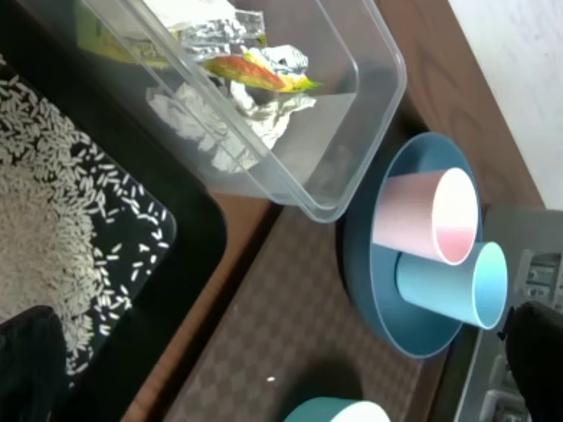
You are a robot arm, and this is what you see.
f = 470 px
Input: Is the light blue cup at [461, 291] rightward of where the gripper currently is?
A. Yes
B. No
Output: A
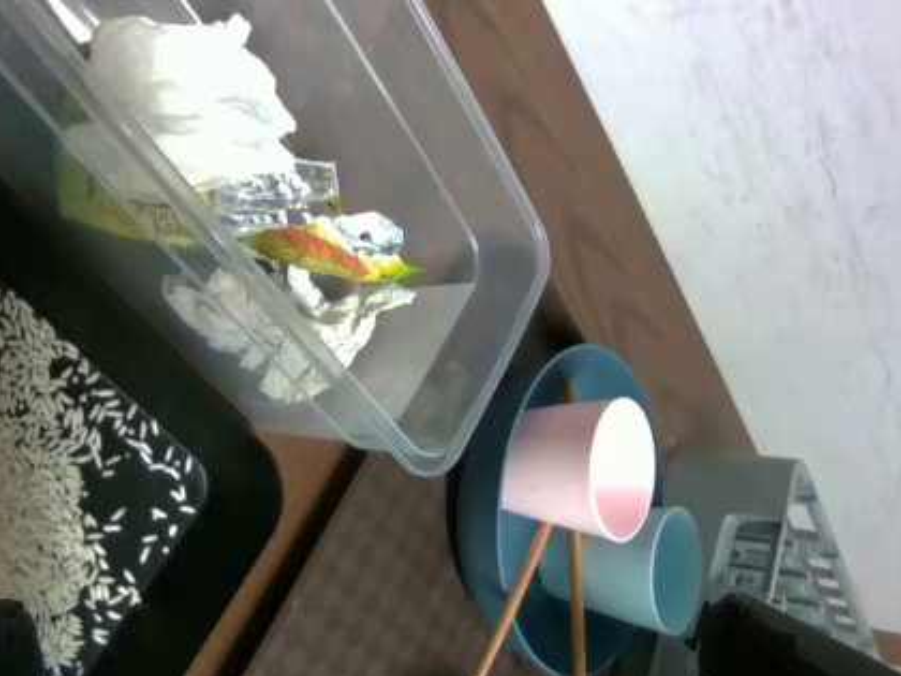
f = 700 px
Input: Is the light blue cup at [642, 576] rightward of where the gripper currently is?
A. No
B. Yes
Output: B
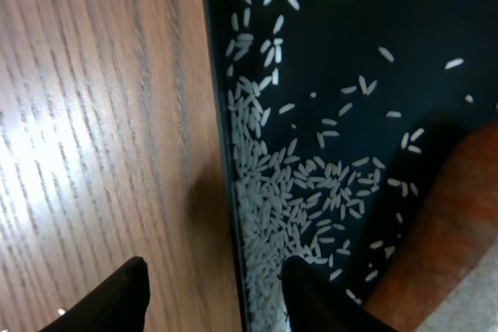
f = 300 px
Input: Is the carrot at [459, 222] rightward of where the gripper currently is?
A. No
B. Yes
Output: B
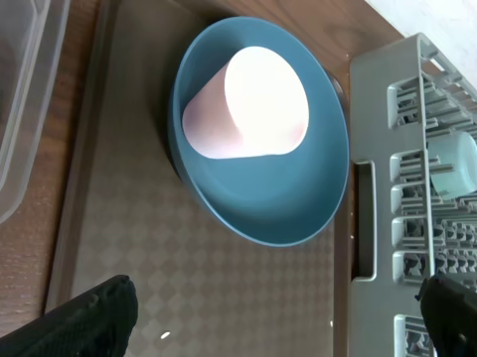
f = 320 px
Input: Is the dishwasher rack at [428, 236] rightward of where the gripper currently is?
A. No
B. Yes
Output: B
